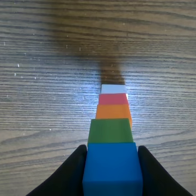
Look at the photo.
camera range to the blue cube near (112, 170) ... 7.6 cm
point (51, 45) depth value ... 18.0 cm
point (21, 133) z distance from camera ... 22.4 cm
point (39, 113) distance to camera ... 21.1 cm
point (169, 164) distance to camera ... 23.6 cm
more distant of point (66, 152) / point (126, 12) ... point (66, 152)
